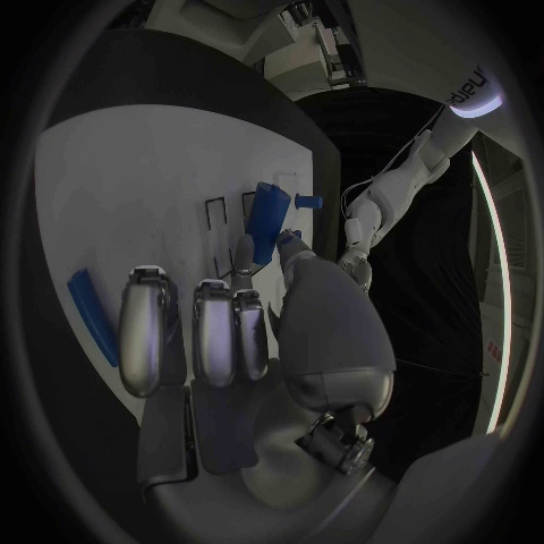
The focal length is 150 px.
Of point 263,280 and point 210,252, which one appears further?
point 263,280

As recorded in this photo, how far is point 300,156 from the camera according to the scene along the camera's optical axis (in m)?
0.245

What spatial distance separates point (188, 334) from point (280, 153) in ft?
0.701

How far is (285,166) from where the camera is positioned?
0.682ft

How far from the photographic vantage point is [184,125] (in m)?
0.089

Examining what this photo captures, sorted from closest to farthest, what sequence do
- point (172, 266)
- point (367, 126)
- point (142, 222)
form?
1. point (142, 222)
2. point (172, 266)
3. point (367, 126)

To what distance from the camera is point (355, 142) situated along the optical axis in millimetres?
843

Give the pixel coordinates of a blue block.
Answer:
(269, 217)

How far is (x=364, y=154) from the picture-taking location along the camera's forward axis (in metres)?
0.833

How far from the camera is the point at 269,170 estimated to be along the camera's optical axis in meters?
0.180

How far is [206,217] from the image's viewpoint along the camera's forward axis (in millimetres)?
122

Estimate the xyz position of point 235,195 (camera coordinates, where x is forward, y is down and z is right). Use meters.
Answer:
(0.143, -0.060, -0.032)

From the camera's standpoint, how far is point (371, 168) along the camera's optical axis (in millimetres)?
801

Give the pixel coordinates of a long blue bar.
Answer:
(91, 319)

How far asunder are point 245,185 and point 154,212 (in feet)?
0.311

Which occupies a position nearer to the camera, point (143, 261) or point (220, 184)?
point (143, 261)

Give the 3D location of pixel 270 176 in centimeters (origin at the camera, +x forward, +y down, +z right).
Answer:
(18.3, -9.9, 0.3)

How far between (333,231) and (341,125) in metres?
0.879

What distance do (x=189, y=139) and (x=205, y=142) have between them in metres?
0.015
